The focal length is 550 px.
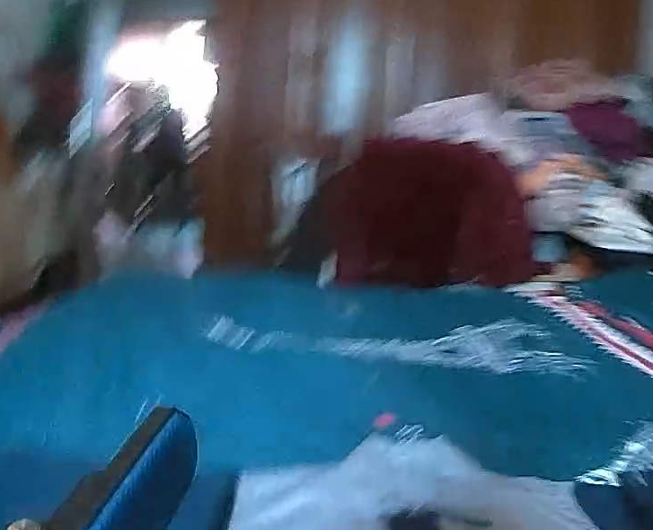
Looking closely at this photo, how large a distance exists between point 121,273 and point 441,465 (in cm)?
110.1

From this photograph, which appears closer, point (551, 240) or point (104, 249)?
point (551, 240)

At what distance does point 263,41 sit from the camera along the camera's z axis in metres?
2.258

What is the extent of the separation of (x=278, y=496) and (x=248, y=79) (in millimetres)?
1978

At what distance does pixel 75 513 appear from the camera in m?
0.076

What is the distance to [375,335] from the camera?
4.079 ft

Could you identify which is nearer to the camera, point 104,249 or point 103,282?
point 103,282

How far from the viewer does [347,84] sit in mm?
2298

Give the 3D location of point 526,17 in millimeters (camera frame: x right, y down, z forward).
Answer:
(854, -1113, 2172)

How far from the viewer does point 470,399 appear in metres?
0.955

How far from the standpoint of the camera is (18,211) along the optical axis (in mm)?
1899

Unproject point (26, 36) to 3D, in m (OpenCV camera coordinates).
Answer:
(-1.583, -1.117, 2.351)

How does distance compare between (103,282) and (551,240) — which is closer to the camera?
(103,282)

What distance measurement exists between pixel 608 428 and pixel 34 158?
7.760 feet

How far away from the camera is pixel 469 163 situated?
1.768m

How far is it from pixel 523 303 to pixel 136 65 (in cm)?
220.3

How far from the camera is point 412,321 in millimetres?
1357
